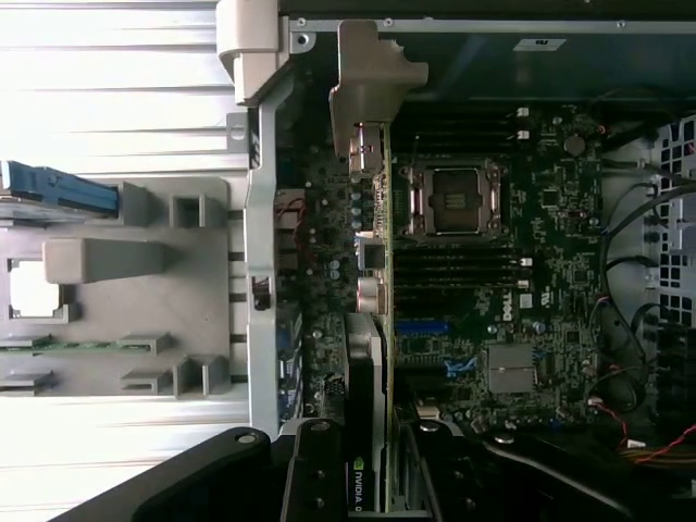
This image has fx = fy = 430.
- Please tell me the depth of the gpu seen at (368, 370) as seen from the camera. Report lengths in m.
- 0.132m.
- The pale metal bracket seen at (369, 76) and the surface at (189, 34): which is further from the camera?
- The surface at (189, 34).
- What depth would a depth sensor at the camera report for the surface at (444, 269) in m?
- 0.398m.
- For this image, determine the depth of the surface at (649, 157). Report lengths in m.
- 0.422m.
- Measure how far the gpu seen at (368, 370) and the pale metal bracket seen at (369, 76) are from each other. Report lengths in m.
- 0.089m.
